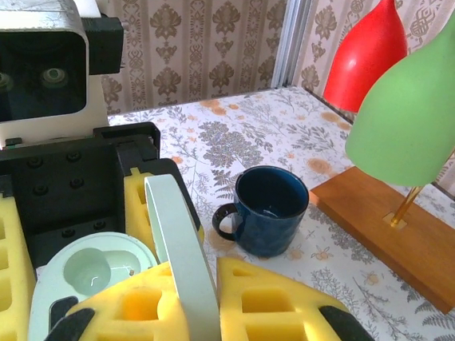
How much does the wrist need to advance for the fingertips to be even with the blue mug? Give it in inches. Roughly 11.6in
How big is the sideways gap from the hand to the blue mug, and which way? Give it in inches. 3.9in right
